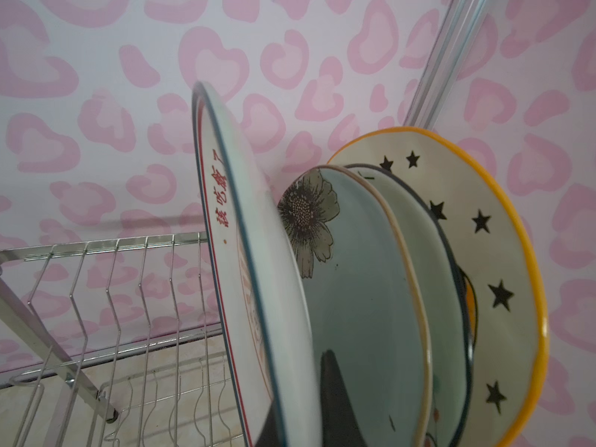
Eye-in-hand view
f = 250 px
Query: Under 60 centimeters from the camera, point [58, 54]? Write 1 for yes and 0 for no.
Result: 1
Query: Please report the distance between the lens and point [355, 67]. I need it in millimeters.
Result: 328 millimeters
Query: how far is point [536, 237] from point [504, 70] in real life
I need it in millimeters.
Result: 189 millimeters
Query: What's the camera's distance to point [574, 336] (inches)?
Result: 10.0 inches
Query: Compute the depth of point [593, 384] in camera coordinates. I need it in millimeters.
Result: 242 millimeters
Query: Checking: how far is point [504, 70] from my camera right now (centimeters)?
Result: 29.0 centimeters
